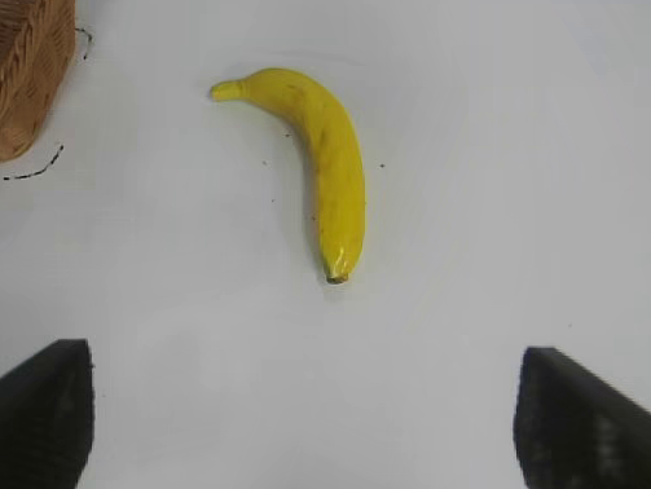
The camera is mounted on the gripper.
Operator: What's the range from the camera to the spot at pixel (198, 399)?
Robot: Approximately 16.1in.
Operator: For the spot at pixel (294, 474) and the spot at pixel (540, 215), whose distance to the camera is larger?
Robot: The spot at pixel (540, 215).
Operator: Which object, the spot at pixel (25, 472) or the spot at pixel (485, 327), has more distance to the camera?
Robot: The spot at pixel (485, 327).
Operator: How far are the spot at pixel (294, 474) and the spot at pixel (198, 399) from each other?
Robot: Approximately 2.9in.
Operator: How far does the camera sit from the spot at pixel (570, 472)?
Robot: Approximately 4.1in.
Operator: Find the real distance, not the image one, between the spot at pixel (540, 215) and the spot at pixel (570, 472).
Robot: Approximately 15.1in.
